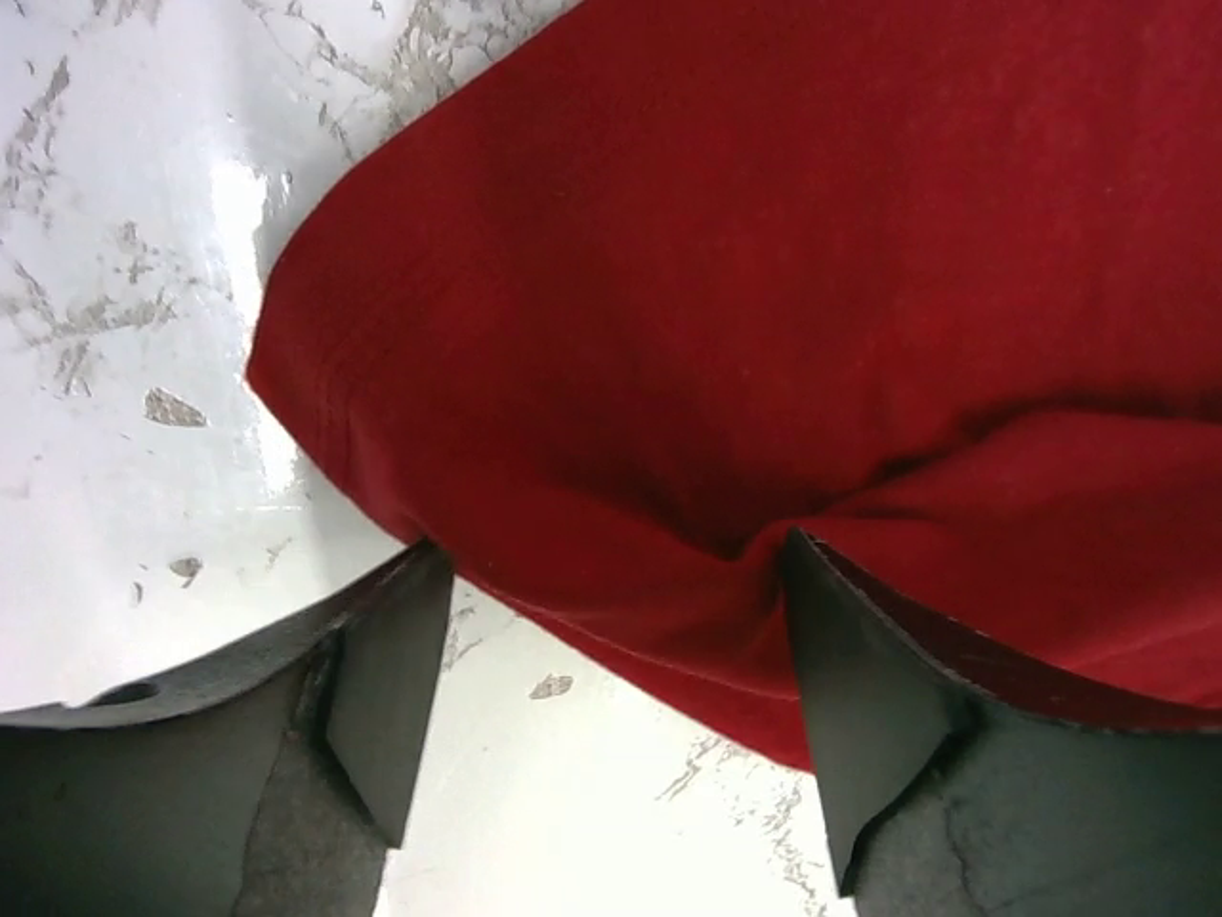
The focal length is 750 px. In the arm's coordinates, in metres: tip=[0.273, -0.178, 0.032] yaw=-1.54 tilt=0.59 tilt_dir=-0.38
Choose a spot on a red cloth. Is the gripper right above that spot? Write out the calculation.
Red cloth: at (732, 272)
Going straight down, the gripper lands at: (613, 554)
Offset right in the image ≈ 0.029 m
Offset up in the image ≈ 0.052 m
Image right, in the arm's axes = (cos(yaw), sin(yaw)) = (cos(-1.54), sin(-1.54)) = (0.031, -1.000)
Image up, in the arm's axes = (-sin(yaw), cos(yaw)) = (1.000, 0.031)
Move = offset right · image right + offset up · image up = 0.029 · (0.031, -1.000) + 0.052 · (1.000, 0.031) = (0.053, -0.027) m
Goal = tip + move = (0.273, -0.178) + (0.053, -0.027) = (0.326, -0.205) m
Length of the move = √(0.053² + (-0.027)²) = 0.059 m
Lined up (within 0.02 m)? 0.059 ≥ 0.02, so no
